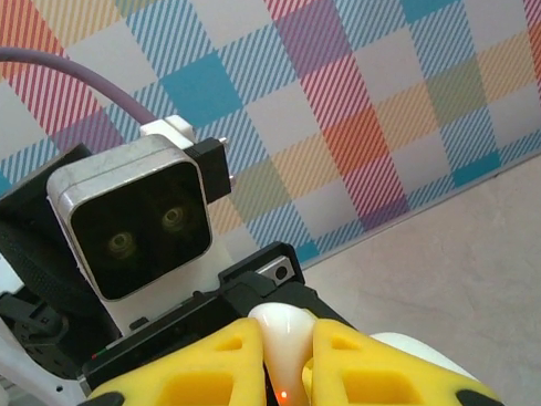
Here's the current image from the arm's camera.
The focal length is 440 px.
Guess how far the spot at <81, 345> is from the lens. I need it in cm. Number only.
24.8
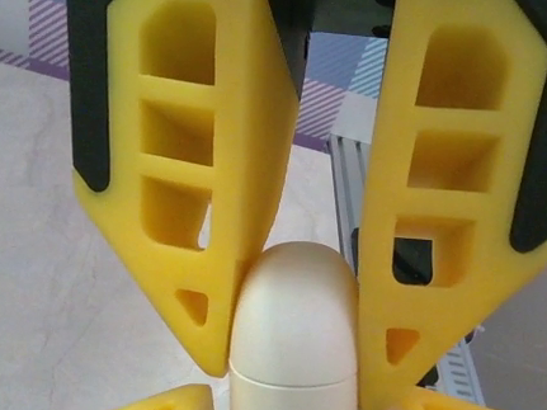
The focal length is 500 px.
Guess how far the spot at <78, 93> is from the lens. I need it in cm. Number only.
7.0
